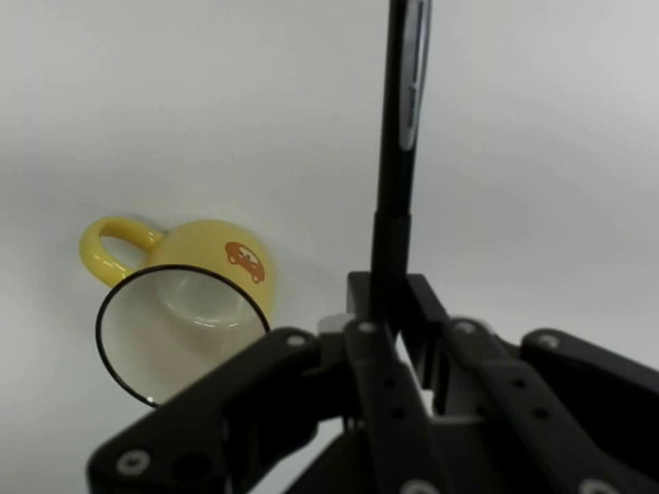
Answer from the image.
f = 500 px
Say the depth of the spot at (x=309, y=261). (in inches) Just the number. 13.3
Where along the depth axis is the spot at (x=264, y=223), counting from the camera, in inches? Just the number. 12.8
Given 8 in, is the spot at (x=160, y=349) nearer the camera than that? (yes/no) no
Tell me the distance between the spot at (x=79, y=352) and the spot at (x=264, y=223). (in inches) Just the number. 7.0
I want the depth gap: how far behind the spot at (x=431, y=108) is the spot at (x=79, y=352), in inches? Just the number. 2.8
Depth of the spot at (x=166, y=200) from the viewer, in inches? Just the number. 12.5
